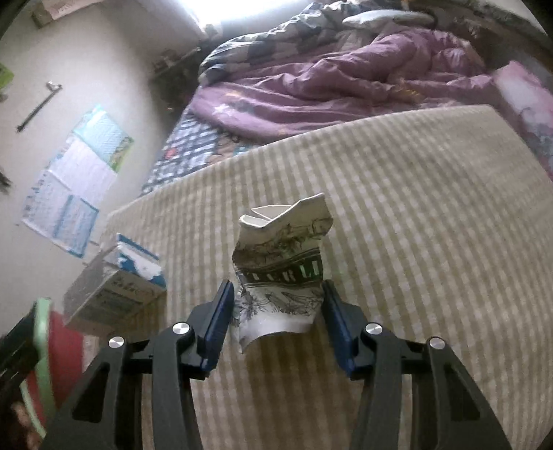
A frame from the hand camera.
Depth reading at the crumpled paper cup at <281, 270>?
About 0.103 meters
Tell me the distance between the purple quilt at <349, 76> and the crumpled paper cup at <281, 270>.
About 0.794 meters
How far away from the viewer does the striped beige mat at <440, 241> sit?
About 0.107 meters
For this image, determine the depth of pixel <289, 164>.
About 0.175 meters
how far is pixel <108, 161> from the striped beige mat at <440, 241> in real life
About 1.949 meters
